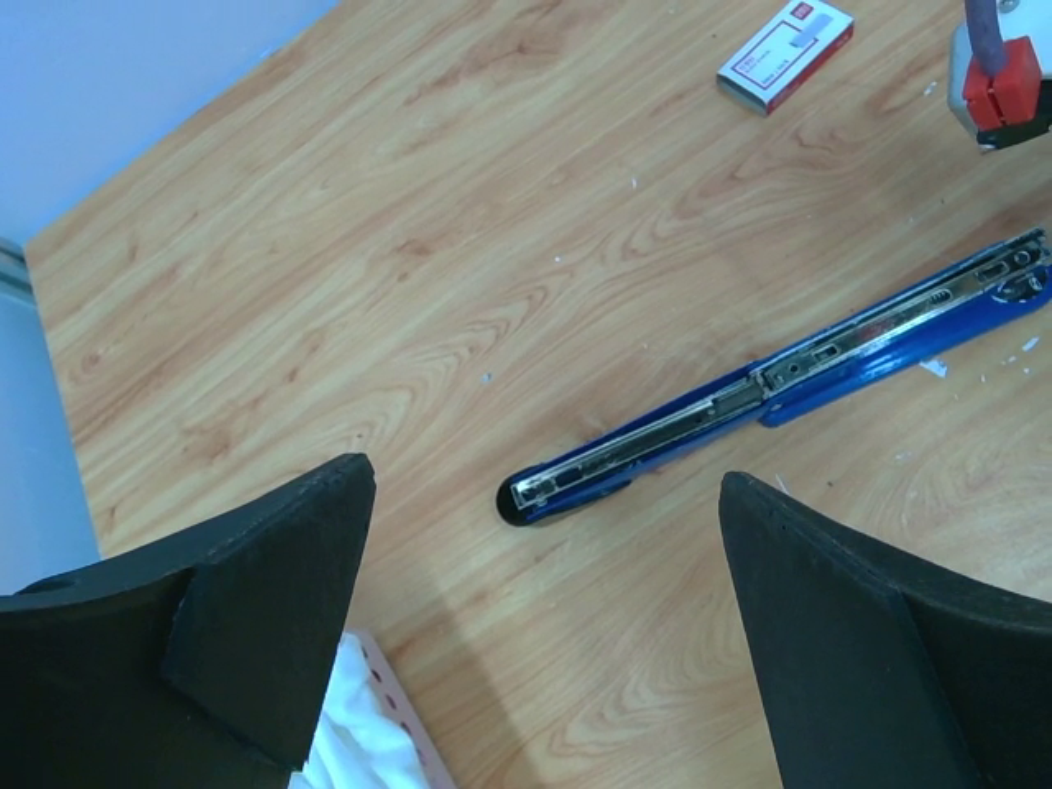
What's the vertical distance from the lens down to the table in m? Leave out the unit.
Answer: 0.336
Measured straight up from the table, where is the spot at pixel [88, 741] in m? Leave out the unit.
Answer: 0.280
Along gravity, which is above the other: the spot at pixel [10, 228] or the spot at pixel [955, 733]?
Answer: spot at pixel [955, 733]
